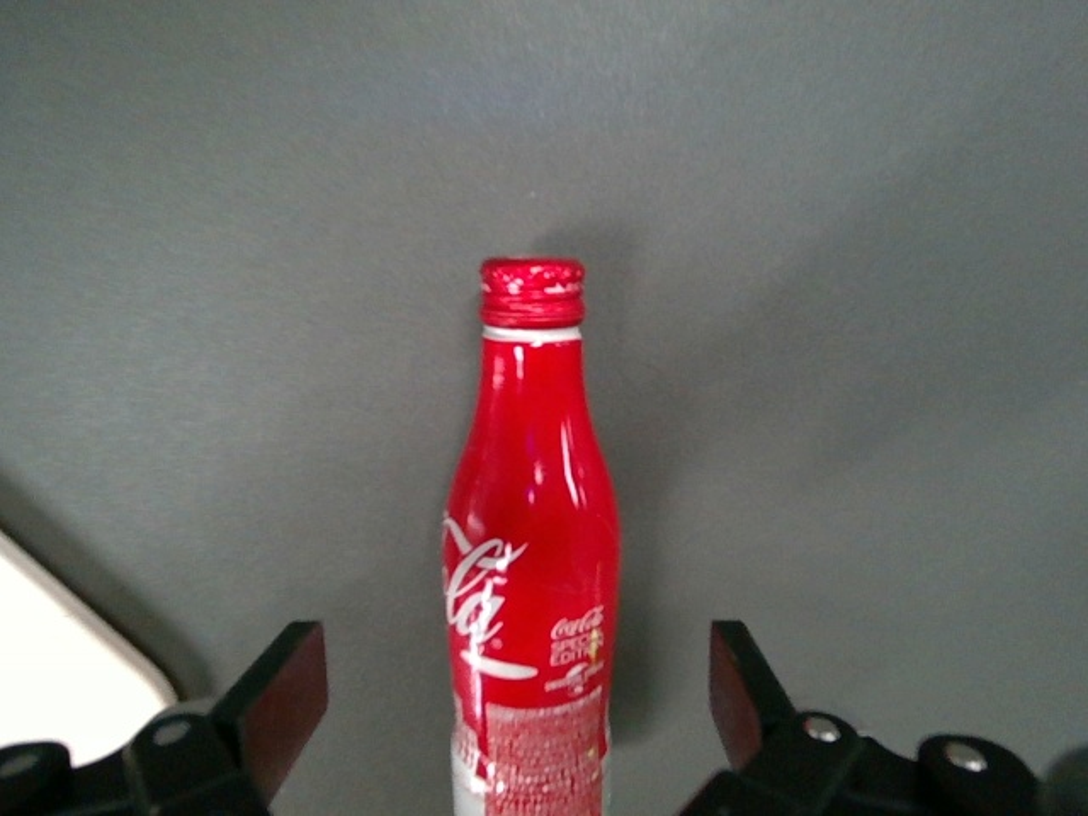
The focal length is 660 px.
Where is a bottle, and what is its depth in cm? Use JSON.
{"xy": [531, 526], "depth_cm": 16.1}
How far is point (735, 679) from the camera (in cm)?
11.5
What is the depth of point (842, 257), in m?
0.200
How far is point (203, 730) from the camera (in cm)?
9.8
